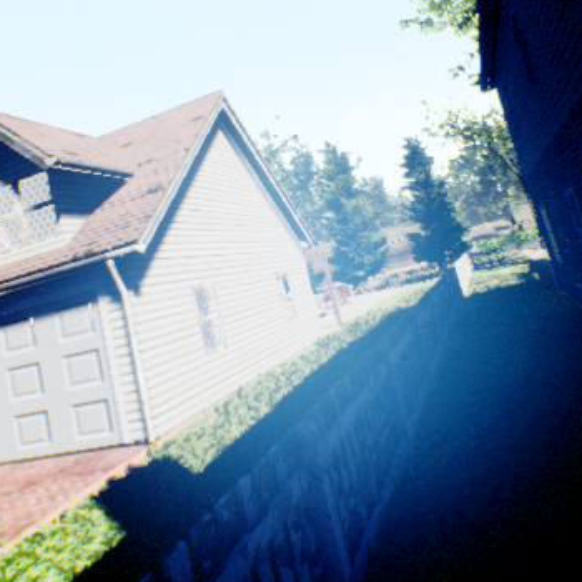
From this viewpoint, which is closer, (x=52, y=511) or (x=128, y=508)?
(x=128, y=508)

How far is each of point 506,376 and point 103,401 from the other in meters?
7.06

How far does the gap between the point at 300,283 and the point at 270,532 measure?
1576 centimetres

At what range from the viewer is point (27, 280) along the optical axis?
10.2 m

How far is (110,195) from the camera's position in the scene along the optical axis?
38.6ft

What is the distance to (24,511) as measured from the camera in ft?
26.6

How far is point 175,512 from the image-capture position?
617 cm

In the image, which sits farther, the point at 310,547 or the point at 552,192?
the point at 552,192

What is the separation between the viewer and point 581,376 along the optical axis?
7.33 meters

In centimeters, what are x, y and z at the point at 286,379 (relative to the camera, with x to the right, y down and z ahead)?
(-10, 172, 1134)

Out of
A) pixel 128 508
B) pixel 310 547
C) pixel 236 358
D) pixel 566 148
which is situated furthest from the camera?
pixel 236 358

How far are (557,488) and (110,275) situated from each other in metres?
8.05

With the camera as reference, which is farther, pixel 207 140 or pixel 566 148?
pixel 207 140

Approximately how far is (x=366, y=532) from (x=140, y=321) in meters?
6.81

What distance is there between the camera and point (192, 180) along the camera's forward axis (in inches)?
505

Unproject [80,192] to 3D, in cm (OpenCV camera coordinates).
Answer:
(-455, -218, 1124)

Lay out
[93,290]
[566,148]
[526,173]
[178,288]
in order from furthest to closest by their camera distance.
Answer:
[526,173] → [178,288] → [93,290] → [566,148]

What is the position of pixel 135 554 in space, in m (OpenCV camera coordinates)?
(-1.41, 2.32, 5.28)

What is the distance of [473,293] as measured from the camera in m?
22.2

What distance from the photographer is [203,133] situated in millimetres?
13000

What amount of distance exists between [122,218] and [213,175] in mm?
4071

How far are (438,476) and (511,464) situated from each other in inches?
25.7

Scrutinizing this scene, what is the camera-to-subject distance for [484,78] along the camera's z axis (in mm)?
15475
